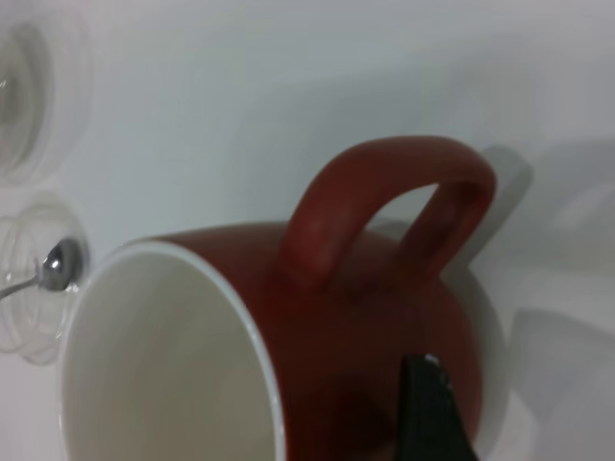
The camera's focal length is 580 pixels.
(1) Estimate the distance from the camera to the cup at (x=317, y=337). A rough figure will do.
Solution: 11 cm.
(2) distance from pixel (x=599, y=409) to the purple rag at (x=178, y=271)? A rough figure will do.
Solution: I can't find the purple rag in this picture.
